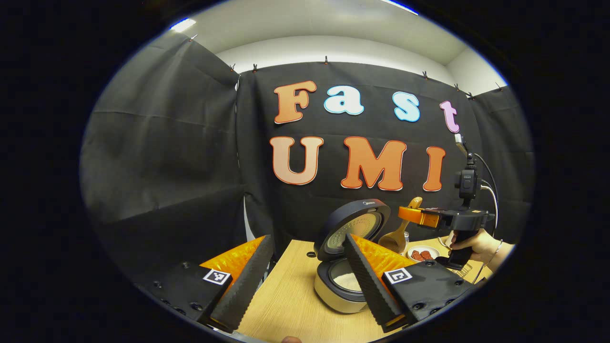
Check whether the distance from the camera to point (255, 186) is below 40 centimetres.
No
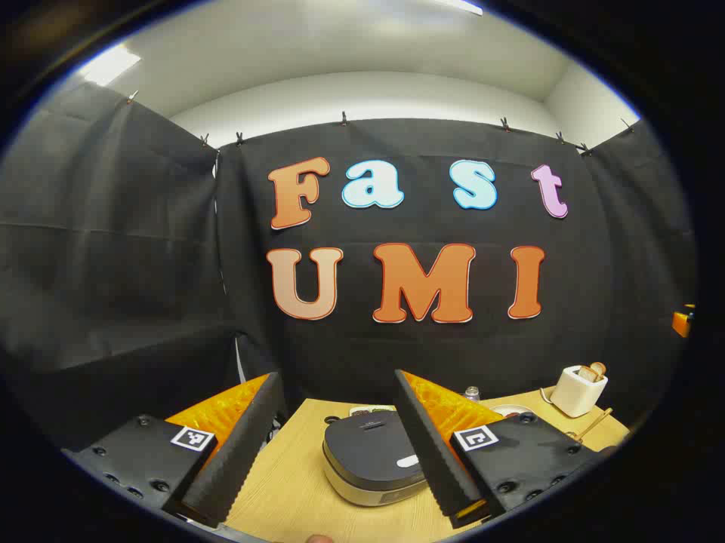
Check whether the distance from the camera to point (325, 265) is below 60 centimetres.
No
